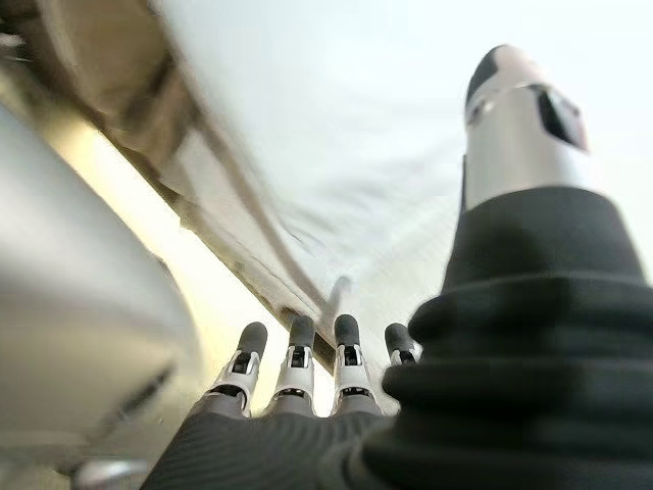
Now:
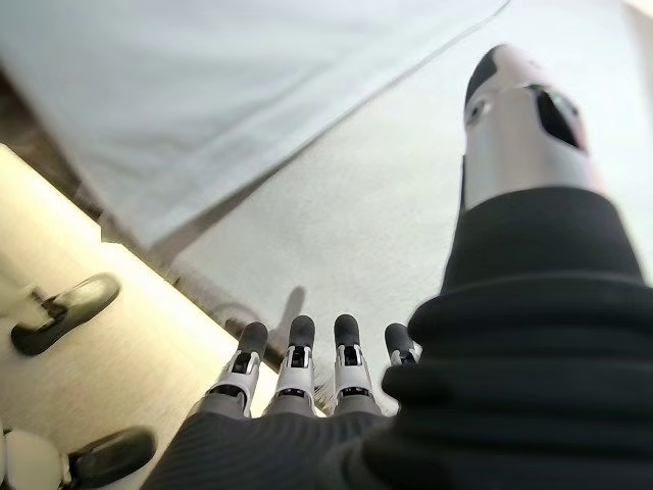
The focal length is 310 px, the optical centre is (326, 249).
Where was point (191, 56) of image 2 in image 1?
[266, 50]
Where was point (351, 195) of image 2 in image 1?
[412, 190]
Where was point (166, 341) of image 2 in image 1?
[220, 323]
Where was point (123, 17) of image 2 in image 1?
[209, 14]
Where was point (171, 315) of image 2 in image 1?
[226, 300]
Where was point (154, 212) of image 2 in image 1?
[220, 198]
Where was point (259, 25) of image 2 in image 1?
[332, 19]
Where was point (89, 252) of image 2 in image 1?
[160, 235]
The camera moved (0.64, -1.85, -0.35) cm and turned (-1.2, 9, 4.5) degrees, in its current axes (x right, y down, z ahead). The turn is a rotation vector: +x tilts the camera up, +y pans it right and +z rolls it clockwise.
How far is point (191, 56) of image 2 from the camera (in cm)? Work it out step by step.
Match in image 1: (266, 50)
Lens distortion: small
With the camera's turn undone = (266, 50) rotated by (1.2, -9, -4.5) degrees = (195, 38)
Disparity in y = 38 - 56 = -18 px
Pixels from centre = 38 - 249 = -211 px
Depth = (focal length · move down - pixels from centre · move ahead) / disparity = (310 · (-1.85) - (-211) · (-0.35)) / (-18) = (-573.5 - 73.85) / (-18) = -647.35 / (-18) = 36.0 cm
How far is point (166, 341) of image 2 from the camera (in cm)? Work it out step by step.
Match in image 1: (220, 323)
Lens distortion: small
With the camera's turn undone = (220, 323) rotated by (1.2, -9, -4.5) degrees = (169, 332)
Disparity in y = 332 - 341 = -9 px, too small to triangulate
Depth by eye ≈ 59.8 cm
